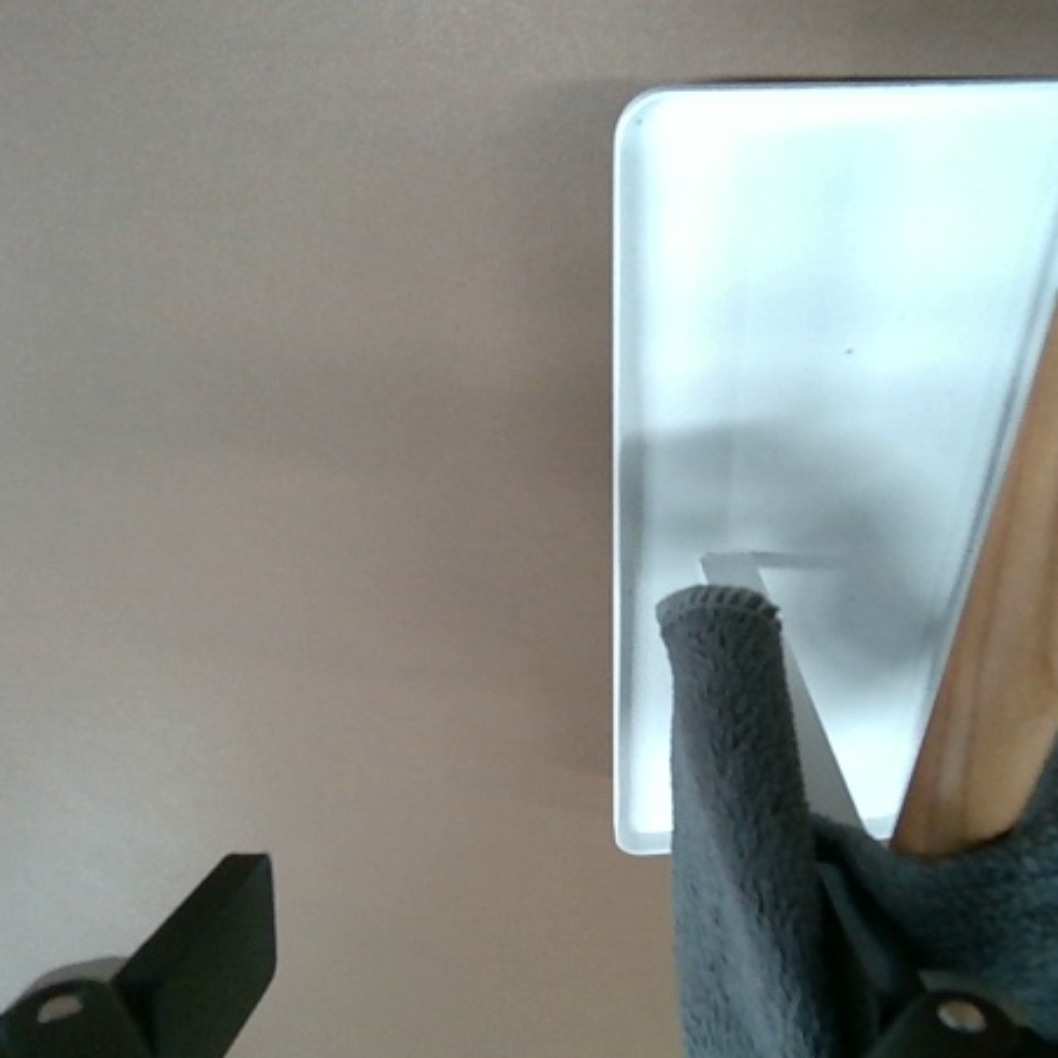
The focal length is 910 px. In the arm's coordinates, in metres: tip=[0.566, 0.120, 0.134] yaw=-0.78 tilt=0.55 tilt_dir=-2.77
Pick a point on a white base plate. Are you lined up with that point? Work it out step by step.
White base plate: at (846, 256)
Going straight down, the gripper lands at: (672, 531)
Error right in the picture ≈ 0.041 m
Error up in the picture ≈ 0.083 m
Picture right, in the arm's axes = (cos(yaw), sin(yaw)) = (cos(-0.78), sin(-0.78)) = (0.711, -0.703)
Picture up, in the arm's axes = (-sin(yaw), cos(yaw)) = (0.703, 0.711)
Move = error right × picture right + error up × picture up = 0.041 × (0.711, -0.703) + 0.083 × (0.703, 0.711) = (0.087, 0.030) m
New position = tip + move = (0.566, 0.120) + (0.087, 0.030) = (0.653, 0.150) m
Distance to move = √(0.087² + 0.030²) = 0.092 m
Lined up (within 0.02 m)? 0.092 ≥ 0.02, so no
